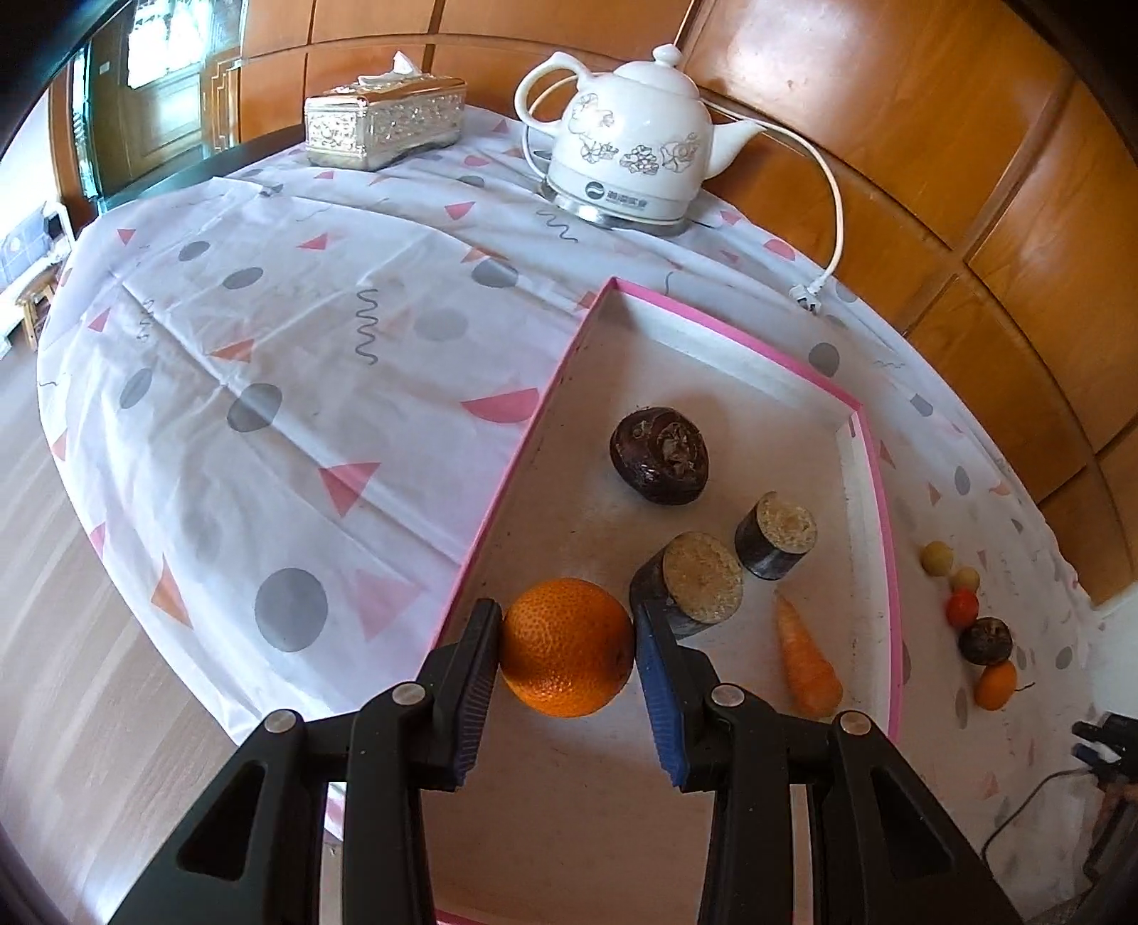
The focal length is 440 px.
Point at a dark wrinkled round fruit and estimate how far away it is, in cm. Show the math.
Location: (658, 456)
Edge pixels: (624, 418), (700, 494)
Size in the image = √((700 − 624)² + (494 − 418)²) = 107 px
Actual size ≈ 4.5 cm
Depth = focal length × actual size ÷ size in the image = 440 × 4.5 ÷ 107 = 18.5 cm
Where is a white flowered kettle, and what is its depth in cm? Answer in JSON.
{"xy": [630, 154], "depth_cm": 27.8}
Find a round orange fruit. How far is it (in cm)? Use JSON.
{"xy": [566, 646], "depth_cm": 9.9}
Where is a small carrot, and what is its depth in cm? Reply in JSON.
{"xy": [808, 659], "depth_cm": 14.8}
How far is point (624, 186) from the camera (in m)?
0.30
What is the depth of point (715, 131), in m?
0.28
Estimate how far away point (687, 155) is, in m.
0.28
